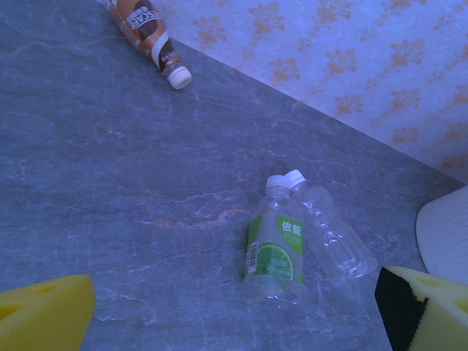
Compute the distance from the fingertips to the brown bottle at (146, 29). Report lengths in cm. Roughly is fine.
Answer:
40
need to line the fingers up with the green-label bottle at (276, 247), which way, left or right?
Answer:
right
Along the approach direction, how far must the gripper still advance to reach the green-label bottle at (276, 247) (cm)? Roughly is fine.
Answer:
18
